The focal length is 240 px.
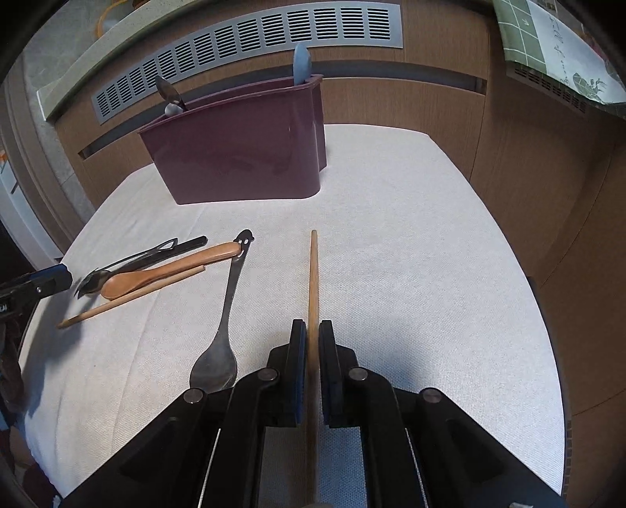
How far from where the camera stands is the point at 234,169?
0.20 metres

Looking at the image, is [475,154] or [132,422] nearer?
[132,422]

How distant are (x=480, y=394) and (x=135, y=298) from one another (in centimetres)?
25.4

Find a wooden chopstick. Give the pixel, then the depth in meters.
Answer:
(313,274), 0.159 meters

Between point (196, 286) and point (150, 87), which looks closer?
point (196, 286)

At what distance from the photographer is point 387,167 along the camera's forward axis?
0.24m

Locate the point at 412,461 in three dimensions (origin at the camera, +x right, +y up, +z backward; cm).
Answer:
(2.5, -4.8, -4.1)

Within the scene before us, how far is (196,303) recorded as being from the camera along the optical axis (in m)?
0.15

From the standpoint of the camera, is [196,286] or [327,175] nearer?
[196,286]

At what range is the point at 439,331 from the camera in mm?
121

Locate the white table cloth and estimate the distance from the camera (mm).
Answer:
[411,274], 149 mm

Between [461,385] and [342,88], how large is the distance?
384 millimetres

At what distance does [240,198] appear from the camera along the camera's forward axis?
0.752 feet

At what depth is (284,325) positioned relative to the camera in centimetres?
13.7

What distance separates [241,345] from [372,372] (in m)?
0.08

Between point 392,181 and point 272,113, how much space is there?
0.13m

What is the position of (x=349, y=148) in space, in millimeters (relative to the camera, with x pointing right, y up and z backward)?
(49, 151, -283)

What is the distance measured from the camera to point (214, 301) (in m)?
0.15

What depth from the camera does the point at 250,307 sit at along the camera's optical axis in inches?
5.83
